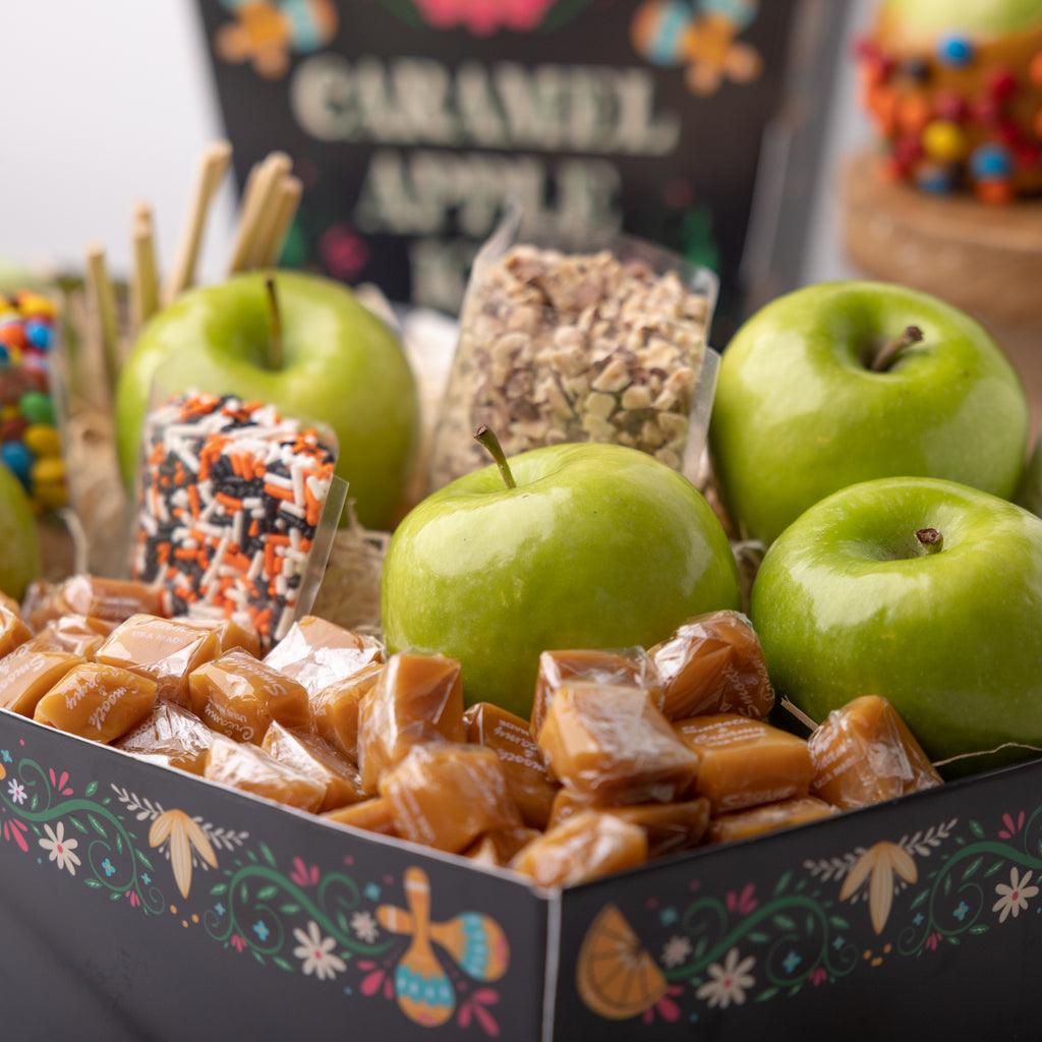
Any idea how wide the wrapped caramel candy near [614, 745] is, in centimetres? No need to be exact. 3 cm
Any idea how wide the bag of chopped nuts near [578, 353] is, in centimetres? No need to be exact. 7 cm
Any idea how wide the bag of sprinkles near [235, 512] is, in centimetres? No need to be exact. 5 cm
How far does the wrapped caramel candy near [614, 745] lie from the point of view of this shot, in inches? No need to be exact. 12 in
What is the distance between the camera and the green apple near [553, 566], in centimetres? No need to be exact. 34 cm
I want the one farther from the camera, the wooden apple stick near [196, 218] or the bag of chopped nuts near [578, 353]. The wooden apple stick
